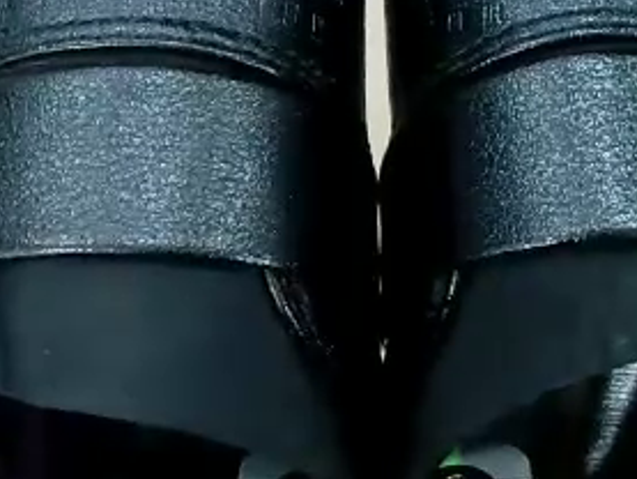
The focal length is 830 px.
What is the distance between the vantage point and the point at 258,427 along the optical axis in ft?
0.333

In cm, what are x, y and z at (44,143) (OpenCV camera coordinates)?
(-3.5, -1.2, 10.2)

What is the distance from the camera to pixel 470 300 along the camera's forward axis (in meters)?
0.106

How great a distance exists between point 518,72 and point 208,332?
0.168 ft

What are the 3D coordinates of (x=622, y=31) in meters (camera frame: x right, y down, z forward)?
(0.039, -0.027, 0.100)

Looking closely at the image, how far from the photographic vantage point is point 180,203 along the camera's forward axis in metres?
0.101

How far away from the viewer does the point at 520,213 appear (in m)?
0.102

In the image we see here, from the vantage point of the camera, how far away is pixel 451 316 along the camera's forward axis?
107 mm

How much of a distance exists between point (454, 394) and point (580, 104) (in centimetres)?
4.0

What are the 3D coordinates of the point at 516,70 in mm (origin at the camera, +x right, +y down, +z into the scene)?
(25, -22, 104)

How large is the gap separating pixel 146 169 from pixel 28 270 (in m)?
0.020

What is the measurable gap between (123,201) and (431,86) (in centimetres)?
4.6

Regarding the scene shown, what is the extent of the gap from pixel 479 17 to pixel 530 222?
0.094 feet

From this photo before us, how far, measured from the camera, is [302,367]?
0.345 ft

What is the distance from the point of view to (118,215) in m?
0.100

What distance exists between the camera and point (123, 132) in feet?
0.334

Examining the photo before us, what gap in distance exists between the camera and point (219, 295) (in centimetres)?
10.2
